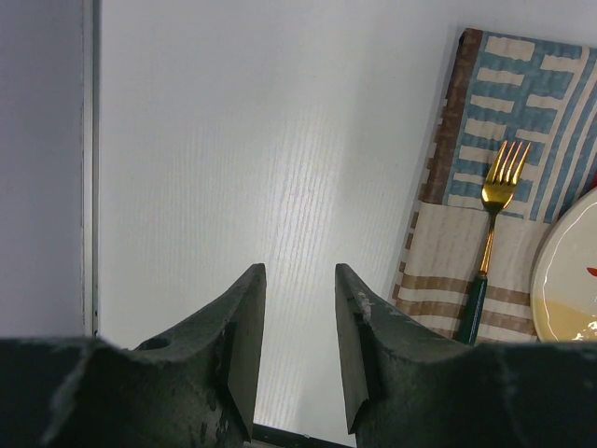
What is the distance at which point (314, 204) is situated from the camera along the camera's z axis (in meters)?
0.316

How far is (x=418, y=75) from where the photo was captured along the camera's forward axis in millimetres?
278

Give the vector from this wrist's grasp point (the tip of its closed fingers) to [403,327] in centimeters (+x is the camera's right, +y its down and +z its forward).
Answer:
(2.5, 0.5, -6.5)

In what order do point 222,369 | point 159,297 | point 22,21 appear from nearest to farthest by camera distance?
point 222,369, point 22,21, point 159,297

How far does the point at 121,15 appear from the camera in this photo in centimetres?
30.1

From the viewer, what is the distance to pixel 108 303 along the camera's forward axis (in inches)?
14.77

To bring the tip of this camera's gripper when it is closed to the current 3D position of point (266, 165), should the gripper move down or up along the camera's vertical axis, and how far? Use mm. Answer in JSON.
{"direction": "up", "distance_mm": 69}

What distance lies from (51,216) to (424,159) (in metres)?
0.353

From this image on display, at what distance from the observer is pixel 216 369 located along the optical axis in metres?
0.065

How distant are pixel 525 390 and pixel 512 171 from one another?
294 mm

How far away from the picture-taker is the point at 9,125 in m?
0.292

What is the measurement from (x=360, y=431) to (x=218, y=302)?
49 millimetres

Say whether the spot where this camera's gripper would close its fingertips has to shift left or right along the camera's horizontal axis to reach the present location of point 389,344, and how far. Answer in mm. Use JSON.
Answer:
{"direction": "right", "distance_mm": 19}

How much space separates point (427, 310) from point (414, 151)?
0.137m

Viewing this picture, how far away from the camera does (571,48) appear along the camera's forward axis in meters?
0.251

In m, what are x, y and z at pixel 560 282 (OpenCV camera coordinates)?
(0.207, 0.048, 0.291)

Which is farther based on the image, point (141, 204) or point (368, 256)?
point (141, 204)

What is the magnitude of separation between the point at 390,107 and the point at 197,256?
0.217m

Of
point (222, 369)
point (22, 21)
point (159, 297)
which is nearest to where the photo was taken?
point (222, 369)

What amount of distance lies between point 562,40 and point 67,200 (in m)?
0.452

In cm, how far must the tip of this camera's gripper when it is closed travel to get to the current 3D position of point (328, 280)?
18.6

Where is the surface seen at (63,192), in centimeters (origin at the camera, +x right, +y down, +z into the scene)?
(-24.0, -3.0, 36.0)

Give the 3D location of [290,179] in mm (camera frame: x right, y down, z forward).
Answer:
(-12, -37, 313)

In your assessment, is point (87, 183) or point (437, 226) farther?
point (87, 183)

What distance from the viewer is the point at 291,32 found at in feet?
0.931

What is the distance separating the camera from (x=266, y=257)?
0.335 meters

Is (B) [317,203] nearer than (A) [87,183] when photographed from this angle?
Yes
